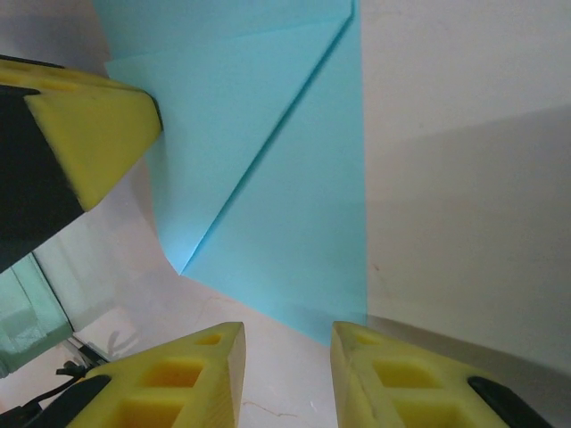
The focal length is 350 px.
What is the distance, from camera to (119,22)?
0.114 m

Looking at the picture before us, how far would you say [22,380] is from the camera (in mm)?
616

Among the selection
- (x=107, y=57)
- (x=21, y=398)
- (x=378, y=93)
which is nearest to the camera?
(x=378, y=93)

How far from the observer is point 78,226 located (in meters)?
0.251

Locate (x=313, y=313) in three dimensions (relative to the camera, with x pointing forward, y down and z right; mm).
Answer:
(115, 33, 10)

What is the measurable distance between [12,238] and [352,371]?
99mm

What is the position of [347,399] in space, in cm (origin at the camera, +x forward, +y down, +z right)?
(7.3, 3.9, 1.3)

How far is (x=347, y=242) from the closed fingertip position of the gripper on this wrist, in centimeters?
3.0

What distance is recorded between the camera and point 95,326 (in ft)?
1.249

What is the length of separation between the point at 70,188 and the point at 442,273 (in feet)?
0.338

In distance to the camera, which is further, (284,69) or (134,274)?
(134,274)

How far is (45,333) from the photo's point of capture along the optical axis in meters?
0.448

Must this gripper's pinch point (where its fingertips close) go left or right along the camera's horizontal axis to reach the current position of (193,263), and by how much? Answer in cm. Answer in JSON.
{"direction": "left", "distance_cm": 4.2}

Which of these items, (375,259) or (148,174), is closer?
(375,259)

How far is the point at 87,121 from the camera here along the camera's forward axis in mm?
100

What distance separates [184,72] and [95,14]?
1.89 inches

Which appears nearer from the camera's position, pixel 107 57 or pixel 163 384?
pixel 163 384

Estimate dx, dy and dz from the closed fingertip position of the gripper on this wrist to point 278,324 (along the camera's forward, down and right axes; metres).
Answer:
(0.038, 0.008, -0.003)

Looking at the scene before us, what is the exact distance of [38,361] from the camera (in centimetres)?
63.2

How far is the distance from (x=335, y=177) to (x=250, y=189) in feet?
0.107

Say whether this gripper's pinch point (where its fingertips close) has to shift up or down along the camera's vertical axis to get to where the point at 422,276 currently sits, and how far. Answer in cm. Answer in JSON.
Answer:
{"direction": "up", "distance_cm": 1.9}

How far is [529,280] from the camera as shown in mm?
66

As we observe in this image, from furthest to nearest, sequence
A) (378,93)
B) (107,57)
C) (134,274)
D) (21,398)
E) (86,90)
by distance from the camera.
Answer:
(21,398), (134,274), (107,57), (86,90), (378,93)

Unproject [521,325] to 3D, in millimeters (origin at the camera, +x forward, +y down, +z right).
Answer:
(71, 23, 49)

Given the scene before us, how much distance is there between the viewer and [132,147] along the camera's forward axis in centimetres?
11.5

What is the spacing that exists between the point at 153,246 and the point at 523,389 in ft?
0.512
